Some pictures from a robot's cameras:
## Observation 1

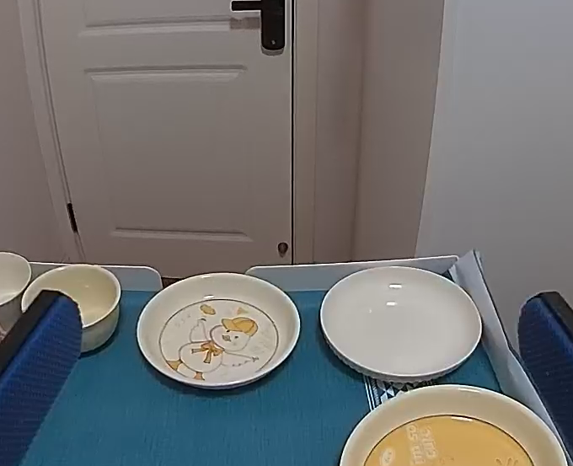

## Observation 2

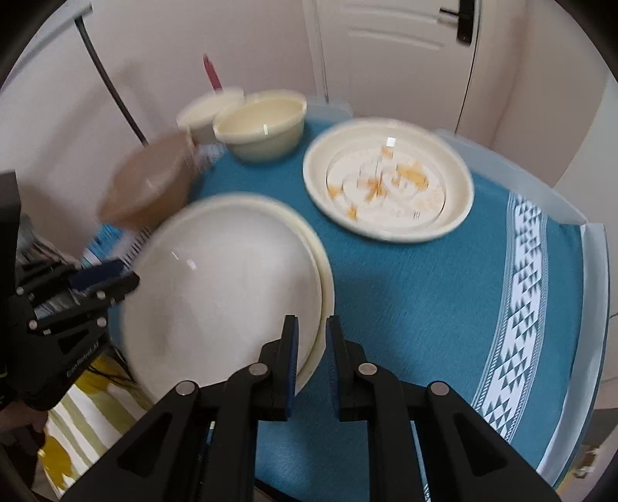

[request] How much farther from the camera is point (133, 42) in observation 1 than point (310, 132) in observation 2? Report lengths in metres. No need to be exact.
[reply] 1.02 m
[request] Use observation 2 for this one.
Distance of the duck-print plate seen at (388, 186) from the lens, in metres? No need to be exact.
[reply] 0.22 m
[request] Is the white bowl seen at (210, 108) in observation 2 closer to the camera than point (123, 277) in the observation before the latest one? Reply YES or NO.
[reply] YES
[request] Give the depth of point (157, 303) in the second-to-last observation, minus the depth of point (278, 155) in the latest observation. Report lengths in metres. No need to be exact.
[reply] 0.32 m
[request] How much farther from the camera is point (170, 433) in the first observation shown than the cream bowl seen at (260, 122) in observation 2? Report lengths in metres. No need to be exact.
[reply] 0.20 m
